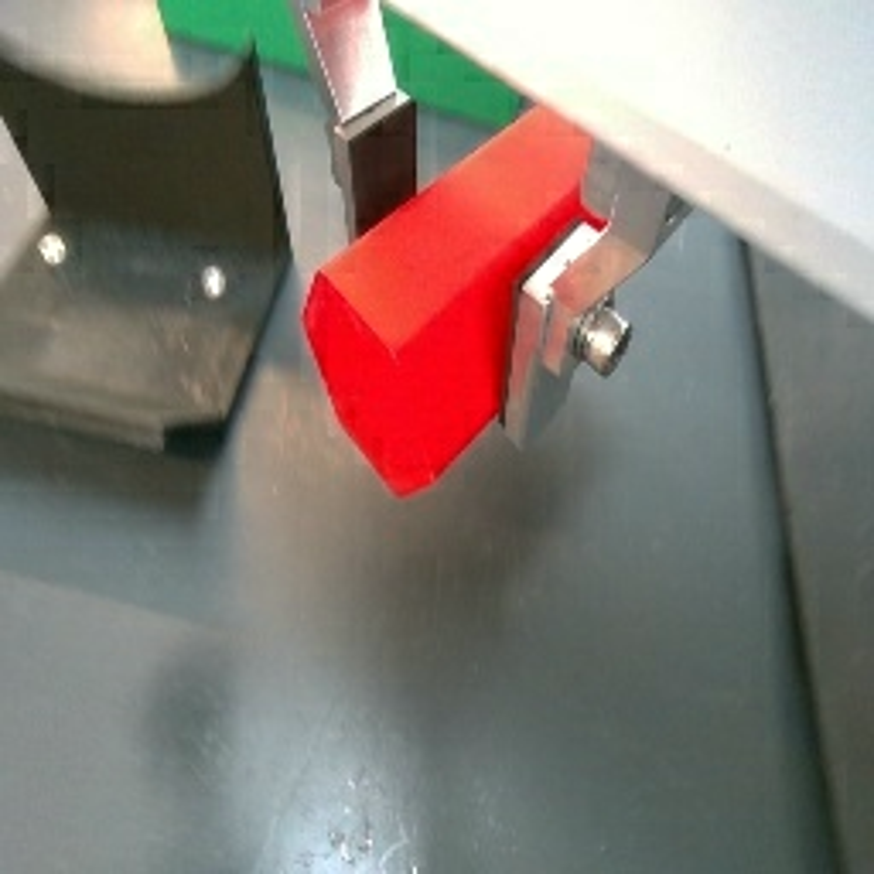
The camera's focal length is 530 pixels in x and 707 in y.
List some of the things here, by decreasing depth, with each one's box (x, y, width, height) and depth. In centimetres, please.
1. green board: [160, 0, 359, 126], 28.9 cm
2. black metal bracket: [0, 55, 290, 396], 22.3 cm

